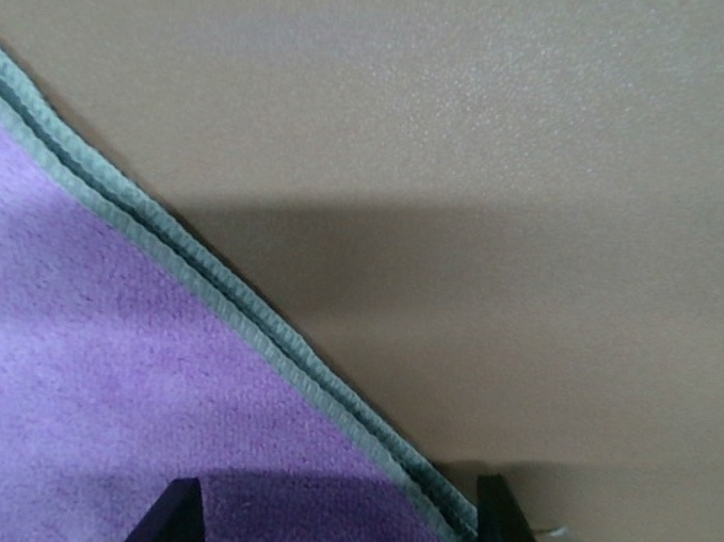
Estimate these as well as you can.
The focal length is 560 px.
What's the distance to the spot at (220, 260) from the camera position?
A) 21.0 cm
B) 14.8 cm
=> B) 14.8 cm
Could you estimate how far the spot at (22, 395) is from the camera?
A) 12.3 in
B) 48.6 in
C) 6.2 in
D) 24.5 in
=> C) 6.2 in
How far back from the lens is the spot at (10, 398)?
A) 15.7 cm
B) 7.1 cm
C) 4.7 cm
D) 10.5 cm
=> A) 15.7 cm
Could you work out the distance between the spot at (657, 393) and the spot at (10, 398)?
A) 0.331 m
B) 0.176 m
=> B) 0.176 m
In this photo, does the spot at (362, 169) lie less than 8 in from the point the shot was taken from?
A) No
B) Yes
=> B) Yes
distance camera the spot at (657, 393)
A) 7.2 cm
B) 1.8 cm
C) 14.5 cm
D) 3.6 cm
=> C) 14.5 cm
